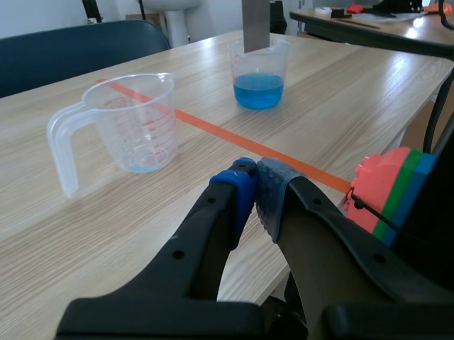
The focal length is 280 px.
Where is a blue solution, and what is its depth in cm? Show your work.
Pixel: (259, 91)
Endpoints: (234, 91), (282, 91)
Span in the image = 282 - 234 = 48 px
Real span ≈ 7.2 cm
Distance = focal length × real span / span in the image = 280 × 7.2 / 48 = 42.0 cm
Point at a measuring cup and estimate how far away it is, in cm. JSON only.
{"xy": [130, 108], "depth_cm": 25.1}
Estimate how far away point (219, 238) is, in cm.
8.9
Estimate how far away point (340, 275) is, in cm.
7.5
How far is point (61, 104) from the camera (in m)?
0.471
